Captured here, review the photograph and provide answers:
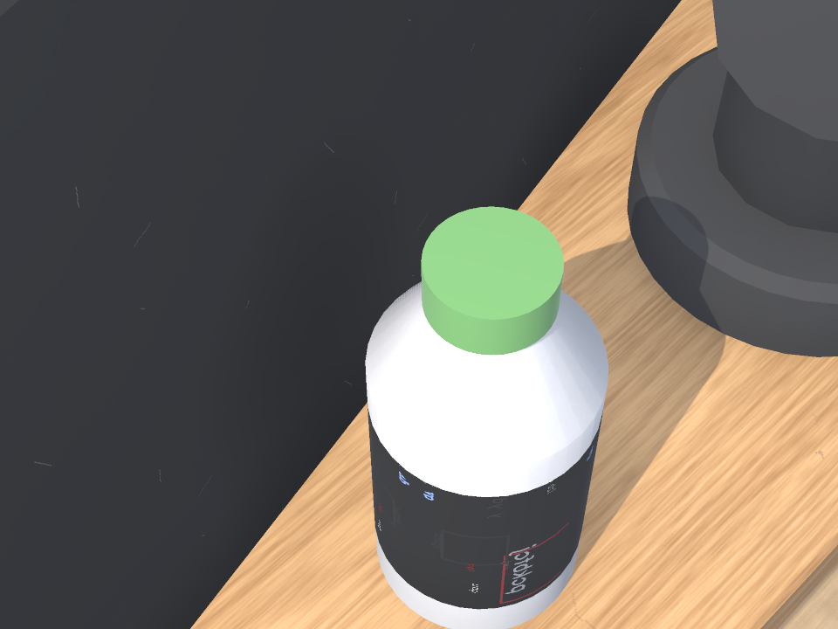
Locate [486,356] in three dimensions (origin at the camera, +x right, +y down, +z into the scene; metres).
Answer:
(0.014, 0.009, 0.316)

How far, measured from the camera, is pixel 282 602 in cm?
40.3

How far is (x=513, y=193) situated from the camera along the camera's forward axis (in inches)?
18.59

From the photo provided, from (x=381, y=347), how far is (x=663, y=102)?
16.8cm

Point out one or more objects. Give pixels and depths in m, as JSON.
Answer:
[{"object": "bottle", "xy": [484, 424], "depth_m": 0.323}]

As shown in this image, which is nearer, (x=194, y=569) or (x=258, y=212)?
(x=258, y=212)

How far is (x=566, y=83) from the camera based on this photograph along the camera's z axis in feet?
1.54

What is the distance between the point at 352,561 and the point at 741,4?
0.18m

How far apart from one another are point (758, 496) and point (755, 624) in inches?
1.54

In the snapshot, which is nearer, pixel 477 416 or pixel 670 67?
pixel 477 416

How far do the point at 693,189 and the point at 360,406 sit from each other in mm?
118

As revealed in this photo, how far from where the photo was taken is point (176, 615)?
0.39 meters

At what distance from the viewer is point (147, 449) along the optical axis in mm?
328

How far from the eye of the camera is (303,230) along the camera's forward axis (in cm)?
34.7

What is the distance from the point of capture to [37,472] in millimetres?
291

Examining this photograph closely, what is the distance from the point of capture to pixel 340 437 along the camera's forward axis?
1.423 ft

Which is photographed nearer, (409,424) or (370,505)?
(409,424)

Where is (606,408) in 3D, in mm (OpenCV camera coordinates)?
(55, 28, 439)
